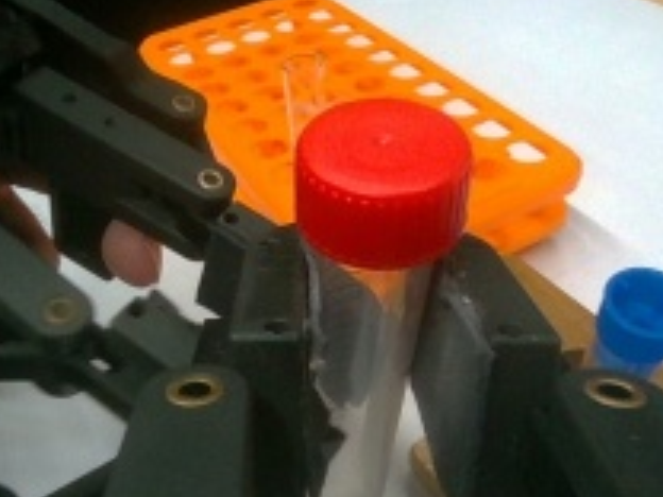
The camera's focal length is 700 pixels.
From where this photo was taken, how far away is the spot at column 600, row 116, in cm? 39.9 centimeters
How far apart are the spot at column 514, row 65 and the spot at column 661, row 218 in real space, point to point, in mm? 162 millimeters
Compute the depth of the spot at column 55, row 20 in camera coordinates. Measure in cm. 14.1 centimeters
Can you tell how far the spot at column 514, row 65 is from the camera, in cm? 45.0 centimeters
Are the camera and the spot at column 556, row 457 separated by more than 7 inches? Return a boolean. false
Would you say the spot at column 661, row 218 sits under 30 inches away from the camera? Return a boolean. true
